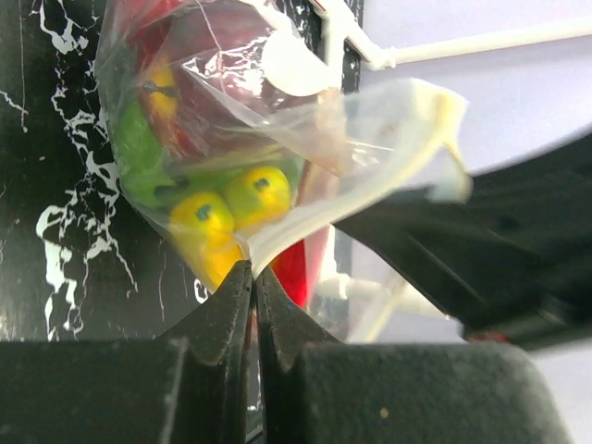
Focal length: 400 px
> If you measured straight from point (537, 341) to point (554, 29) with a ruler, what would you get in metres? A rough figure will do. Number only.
0.61
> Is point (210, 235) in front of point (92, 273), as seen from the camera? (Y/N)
Y
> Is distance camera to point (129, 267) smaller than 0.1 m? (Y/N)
N
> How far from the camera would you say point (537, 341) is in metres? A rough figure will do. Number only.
0.17
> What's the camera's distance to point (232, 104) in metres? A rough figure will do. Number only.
0.16
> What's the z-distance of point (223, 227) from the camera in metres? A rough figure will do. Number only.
0.16
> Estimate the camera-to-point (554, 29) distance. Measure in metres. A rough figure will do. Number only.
0.61
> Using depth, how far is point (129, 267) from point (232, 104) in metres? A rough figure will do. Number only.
0.18
